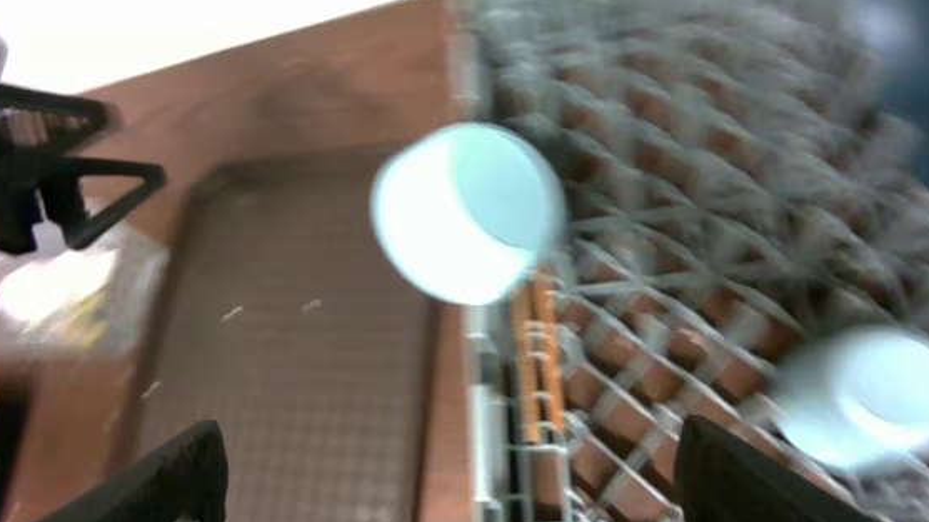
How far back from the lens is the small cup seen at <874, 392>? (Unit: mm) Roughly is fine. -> Approximately 258 mm.
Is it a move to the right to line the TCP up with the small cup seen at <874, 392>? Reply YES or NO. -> YES
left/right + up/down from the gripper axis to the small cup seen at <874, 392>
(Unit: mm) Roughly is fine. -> 203 mm right, 92 mm down.
